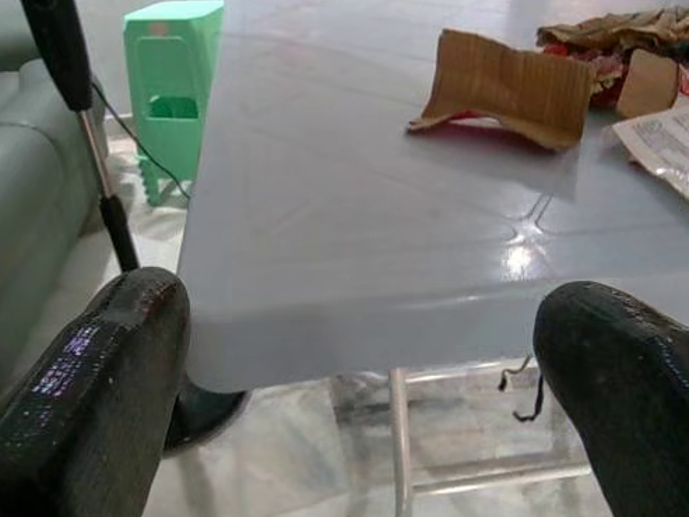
Operator: How far does the camera sit from the spot at (283, 66)?
Robot: 54.1 cm
Operator: Tell me how far into the scene the spot at (270, 382) sits, measured from the camera.
Robot: 24.8 cm
Operator: Could you estimate how much farther the spot at (245, 482) is from the camera than the spot at (636, 71)?
Robot: 60.4 cm
Operator: Which object has the greater depth, the spot at (227, 278) or the spot at (211, 447)?
Robot: The spot at (211, 447)
